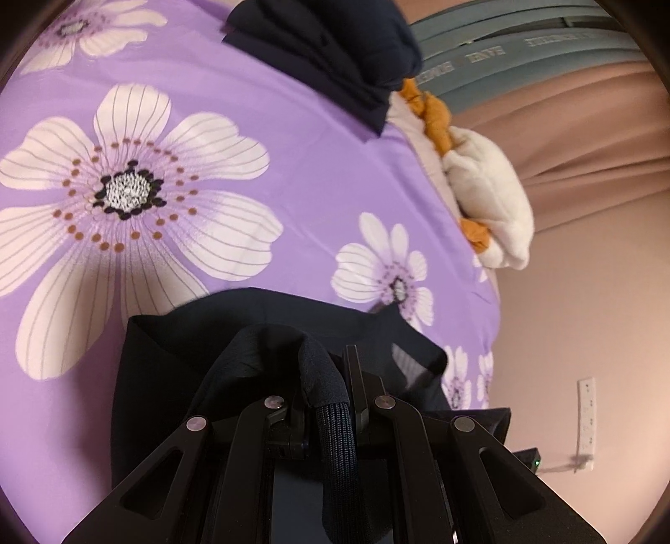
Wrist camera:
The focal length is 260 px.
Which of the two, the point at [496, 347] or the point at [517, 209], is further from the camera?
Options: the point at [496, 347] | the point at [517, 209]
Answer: the point at [496, 347]
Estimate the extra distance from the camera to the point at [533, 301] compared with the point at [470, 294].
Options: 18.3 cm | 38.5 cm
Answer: 38.5 cm
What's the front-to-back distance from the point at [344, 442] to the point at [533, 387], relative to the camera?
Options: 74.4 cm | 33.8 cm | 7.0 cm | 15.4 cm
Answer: 74.4 cm
